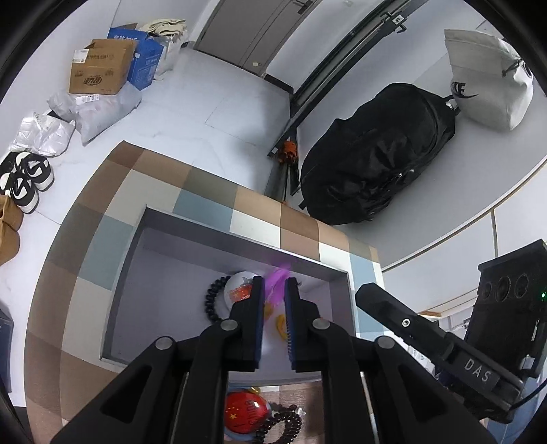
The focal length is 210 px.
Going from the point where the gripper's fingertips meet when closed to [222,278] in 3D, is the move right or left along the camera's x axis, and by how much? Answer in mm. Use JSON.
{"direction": "left", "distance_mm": 43}

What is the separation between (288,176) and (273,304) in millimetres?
912

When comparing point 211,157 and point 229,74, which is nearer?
point 211,157

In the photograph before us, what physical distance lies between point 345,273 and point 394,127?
1.150 ft

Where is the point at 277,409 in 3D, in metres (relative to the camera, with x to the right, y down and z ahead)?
(0.005, 0.160, 0.141)

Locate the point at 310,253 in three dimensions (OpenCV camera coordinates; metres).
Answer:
(0.047, 0.027, 0.263)

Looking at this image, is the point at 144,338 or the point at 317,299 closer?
the point at 144,338

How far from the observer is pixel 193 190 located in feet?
0.699

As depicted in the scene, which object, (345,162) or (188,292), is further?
(345,162)

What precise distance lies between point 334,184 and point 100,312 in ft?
1.587

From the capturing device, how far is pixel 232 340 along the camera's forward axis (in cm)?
7.1

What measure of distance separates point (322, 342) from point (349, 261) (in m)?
0.249

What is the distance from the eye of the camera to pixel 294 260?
16.6 cm

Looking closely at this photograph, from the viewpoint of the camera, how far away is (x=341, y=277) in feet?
0.624

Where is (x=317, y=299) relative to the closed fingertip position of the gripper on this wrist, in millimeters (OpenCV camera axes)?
(46, 34, 77)

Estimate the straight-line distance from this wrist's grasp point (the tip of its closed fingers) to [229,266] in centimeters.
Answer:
5.8

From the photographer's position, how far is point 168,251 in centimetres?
15.7

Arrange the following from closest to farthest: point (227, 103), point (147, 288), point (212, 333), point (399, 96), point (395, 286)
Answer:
point (212, 333), point (147, 288), point (399, 96), point (395, 286), point (227, 103)

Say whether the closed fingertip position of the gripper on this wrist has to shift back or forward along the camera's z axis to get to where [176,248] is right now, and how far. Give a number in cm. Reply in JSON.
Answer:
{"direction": "forward", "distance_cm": 2.2}

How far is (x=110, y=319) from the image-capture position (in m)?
0.076

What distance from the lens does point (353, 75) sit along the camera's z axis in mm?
839

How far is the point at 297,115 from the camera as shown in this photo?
2.885 feet

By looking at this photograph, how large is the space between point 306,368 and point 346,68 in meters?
0.934

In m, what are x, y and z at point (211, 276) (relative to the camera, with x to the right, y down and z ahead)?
(-0.053, 0.038, 0.176)

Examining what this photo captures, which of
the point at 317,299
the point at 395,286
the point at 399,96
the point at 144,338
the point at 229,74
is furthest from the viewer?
the point at 229,74

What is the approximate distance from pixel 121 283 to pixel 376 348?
128 mm

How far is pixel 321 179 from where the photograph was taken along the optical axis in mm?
497
